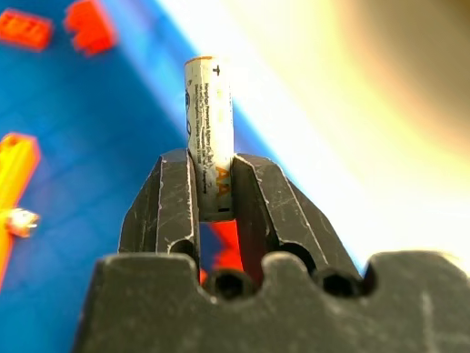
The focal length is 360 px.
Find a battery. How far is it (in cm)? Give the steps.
Location: (208, 131)
Opposite edges: (206, 56), (214, 221)
Apparent span = sqrt((214 - 206)^2 + (221 - 56)^2) = 165 px
True span: about 4.8 cm
Distance from the camera = focal length * true span / apparent span = 360 * 4.8 / 165 = 10.5 cm
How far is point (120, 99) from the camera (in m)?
0.230
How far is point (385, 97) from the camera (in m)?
0.263
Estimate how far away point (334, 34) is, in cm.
27.4
